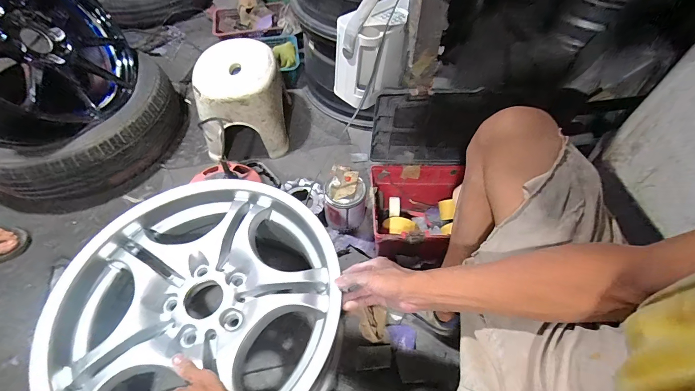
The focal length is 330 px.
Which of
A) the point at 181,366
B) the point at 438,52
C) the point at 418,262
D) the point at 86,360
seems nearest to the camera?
the point at 181,366

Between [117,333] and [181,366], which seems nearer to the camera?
[181,366]

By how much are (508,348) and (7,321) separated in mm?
1009

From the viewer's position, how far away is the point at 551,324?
1.281ft

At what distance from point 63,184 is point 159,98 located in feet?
1.07

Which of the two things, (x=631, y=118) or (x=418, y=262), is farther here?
(x=418, y=262)

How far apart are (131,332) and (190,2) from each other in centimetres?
135.6

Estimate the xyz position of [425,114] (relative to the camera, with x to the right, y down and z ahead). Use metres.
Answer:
(0.162, -0.168, 0.677)

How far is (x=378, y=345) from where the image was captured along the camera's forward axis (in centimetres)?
68.6

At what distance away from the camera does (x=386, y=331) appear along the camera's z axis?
2.303 feet

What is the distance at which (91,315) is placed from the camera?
540mm

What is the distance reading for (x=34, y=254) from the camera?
2.618 ft

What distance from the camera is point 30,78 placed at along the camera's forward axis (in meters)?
0.74

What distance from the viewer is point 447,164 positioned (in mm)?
794

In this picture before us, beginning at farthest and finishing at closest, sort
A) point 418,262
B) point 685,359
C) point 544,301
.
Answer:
point 418,262, point 544,301, point 685,359

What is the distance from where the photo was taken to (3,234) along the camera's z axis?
2.644ft

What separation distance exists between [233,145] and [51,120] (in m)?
0.41

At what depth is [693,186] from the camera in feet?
1.48

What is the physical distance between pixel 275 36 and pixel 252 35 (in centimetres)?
9.2

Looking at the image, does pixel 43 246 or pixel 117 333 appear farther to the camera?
pixel 43 246

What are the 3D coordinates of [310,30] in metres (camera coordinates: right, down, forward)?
(-0.100, -0.445, 0.883)

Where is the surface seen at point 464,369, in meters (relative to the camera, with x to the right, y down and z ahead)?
(0.156, 0.234, 0.437)

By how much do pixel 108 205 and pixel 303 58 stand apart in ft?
2.60
